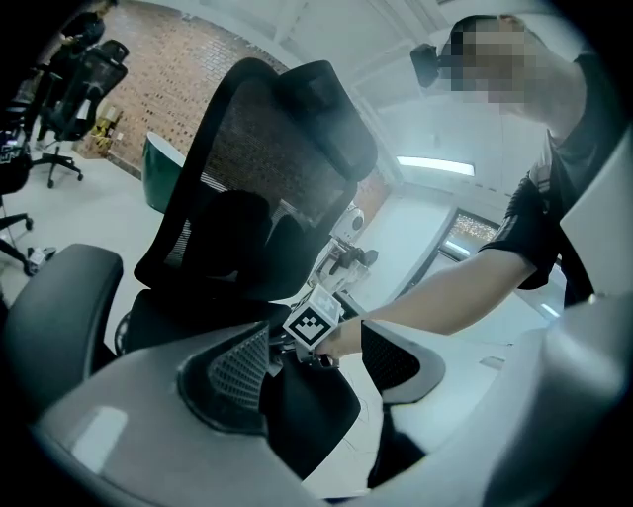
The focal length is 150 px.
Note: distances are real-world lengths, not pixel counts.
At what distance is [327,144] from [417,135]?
241.2 cm

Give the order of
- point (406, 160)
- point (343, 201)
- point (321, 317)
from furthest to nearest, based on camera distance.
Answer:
1. point (406, 160)
2. point (343, 201)
3. point (321, 317)

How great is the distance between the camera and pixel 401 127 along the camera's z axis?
1.72 m

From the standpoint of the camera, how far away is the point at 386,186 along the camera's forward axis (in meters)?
3.04

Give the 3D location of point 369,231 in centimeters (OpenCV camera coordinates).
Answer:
(116.5, -45.6, 322.0)

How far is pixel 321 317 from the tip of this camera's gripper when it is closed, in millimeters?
130

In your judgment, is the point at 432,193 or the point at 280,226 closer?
the point at 280,226

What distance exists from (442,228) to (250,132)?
3.04 m

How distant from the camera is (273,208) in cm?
37.0

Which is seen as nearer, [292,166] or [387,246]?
[292,166]

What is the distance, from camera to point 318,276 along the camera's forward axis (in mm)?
2912

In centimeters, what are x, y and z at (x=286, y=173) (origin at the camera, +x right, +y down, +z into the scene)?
(-7.9, -20.0, 35.5)

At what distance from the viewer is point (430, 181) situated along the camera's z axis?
2.36 m

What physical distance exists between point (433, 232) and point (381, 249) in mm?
1022

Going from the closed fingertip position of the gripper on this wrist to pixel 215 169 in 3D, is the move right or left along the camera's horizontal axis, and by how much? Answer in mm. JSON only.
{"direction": "left", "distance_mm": 213}

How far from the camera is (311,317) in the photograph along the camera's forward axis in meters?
0.23

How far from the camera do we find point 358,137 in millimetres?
378

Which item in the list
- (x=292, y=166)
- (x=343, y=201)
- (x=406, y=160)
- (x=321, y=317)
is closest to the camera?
(x=321, y=317)

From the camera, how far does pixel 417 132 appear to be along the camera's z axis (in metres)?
1.59

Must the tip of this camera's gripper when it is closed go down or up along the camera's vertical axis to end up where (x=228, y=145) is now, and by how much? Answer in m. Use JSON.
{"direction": "up", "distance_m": 0.272}

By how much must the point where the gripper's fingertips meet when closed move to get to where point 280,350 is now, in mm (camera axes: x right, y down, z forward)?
(-85, 154, 167)

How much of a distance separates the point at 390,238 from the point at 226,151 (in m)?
3.03

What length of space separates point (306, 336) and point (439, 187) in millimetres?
3425

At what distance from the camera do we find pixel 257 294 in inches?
19.31

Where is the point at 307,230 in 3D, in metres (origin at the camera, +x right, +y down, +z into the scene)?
(-0.033, -0.069, 0.478)

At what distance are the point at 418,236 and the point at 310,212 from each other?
2.65 metres

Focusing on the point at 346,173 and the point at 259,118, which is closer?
the point at 259,118
